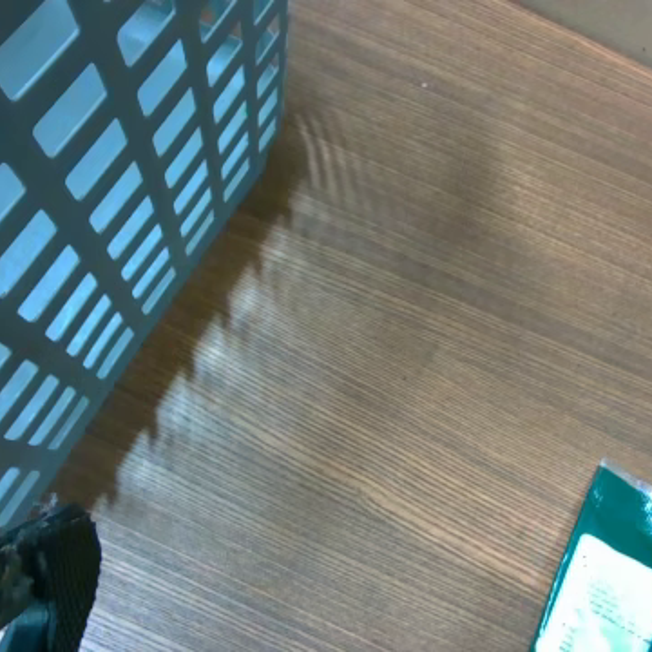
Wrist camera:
| the green packet at (627, 596) fingertip range | 25.8 cm. |
